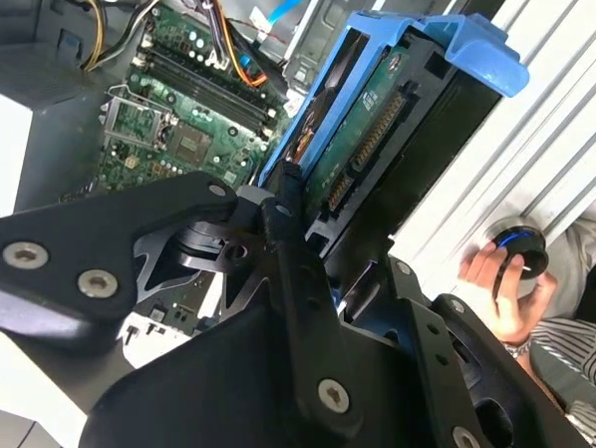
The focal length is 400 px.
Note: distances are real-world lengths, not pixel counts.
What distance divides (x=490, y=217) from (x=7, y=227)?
0.514 meters

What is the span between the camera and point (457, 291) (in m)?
0.543

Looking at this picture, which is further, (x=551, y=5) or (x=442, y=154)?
(x=551, y=5)

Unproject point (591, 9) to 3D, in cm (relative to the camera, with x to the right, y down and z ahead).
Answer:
(28.7, -21.0, 38.3)

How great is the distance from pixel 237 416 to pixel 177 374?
0.038 feet

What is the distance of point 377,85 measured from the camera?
124 mm

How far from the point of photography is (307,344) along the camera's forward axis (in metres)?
0.070

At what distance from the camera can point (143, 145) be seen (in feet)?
1.494

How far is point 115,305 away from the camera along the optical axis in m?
0.065

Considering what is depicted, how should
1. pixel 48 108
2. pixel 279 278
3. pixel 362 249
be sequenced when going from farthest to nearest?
pixel 48 108
pixel 362 249
pixel 279 278

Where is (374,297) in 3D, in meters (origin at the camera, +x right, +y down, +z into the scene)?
(0.023, 0.022, 0.120)

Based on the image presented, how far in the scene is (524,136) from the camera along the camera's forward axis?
1.453ft

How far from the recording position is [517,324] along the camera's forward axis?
1.550 feet

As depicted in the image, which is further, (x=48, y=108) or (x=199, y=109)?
(x=199, y=109)

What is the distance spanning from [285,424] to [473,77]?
0.095 m

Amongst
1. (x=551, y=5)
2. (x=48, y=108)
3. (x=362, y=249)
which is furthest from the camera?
(x=551, y=5)

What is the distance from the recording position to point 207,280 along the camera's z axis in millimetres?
477

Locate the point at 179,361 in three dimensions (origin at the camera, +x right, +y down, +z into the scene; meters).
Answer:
(-0.019, 0.023, 0.065)

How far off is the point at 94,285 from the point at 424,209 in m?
0.469

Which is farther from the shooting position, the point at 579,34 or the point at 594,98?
the point at 594,98

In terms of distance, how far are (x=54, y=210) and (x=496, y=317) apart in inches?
20.05

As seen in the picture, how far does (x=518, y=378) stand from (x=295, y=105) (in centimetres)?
30.4

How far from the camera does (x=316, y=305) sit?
8.1cm
